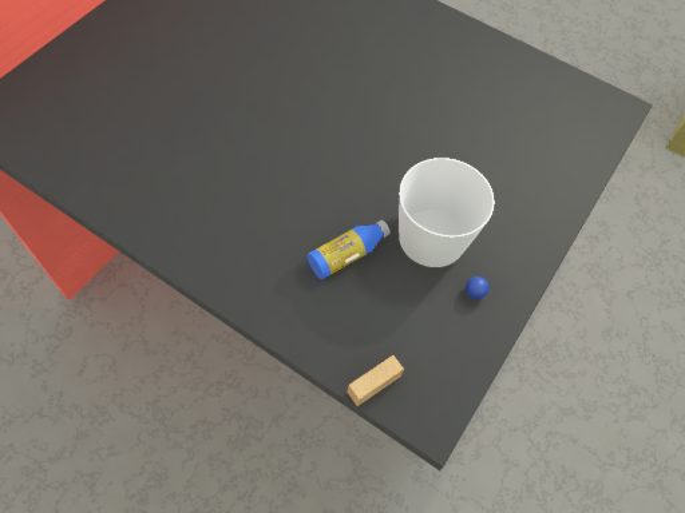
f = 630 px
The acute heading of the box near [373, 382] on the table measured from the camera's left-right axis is 35°.
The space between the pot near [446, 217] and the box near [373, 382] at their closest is 0.190 metres.
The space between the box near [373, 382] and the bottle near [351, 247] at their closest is 0.183 metres.
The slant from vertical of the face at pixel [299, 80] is 90°.
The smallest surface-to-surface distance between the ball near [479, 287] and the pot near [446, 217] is 0.045 metres.
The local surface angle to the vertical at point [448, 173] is 6°.
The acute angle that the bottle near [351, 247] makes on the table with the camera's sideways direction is 34°.
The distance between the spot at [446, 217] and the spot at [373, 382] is 0.369 metres.
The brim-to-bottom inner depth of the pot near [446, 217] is 0.134 metres.
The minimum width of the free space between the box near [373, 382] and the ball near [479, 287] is 0.185 metres.
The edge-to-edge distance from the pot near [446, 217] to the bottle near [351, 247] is 0.017 metres.
